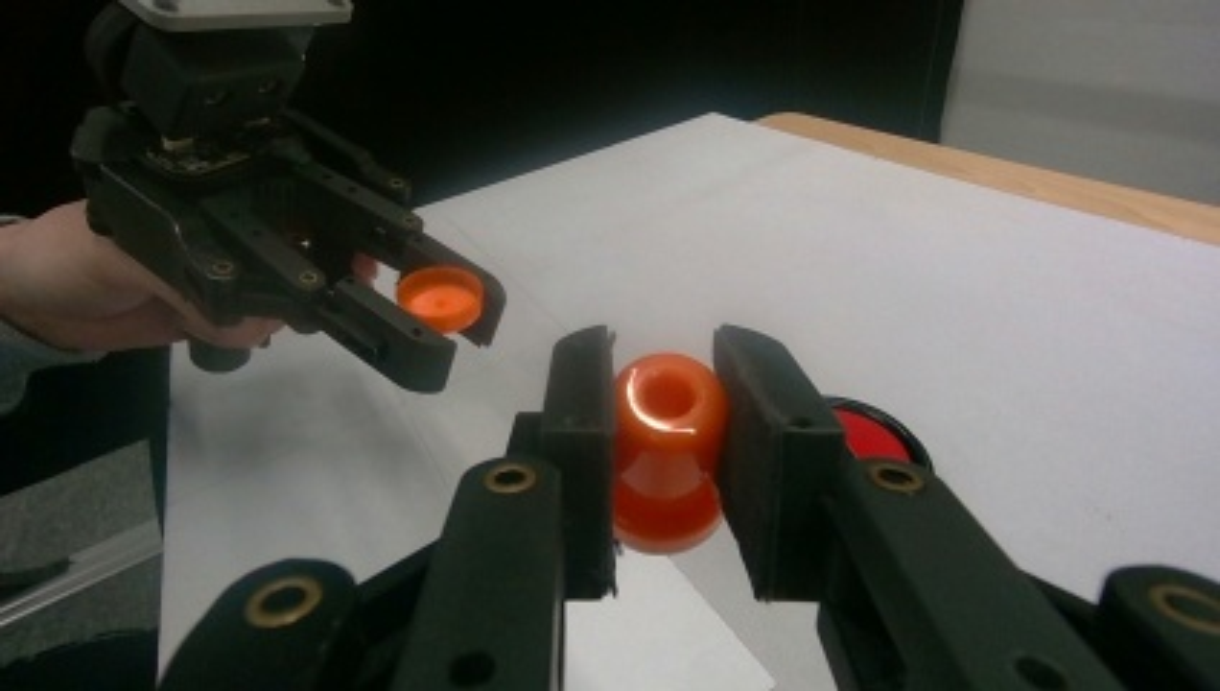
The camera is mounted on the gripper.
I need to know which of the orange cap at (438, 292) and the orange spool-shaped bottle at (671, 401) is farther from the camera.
orange cap
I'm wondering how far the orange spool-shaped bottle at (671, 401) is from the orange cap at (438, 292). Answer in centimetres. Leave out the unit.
12.0
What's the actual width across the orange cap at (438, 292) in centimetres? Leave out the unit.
2.5
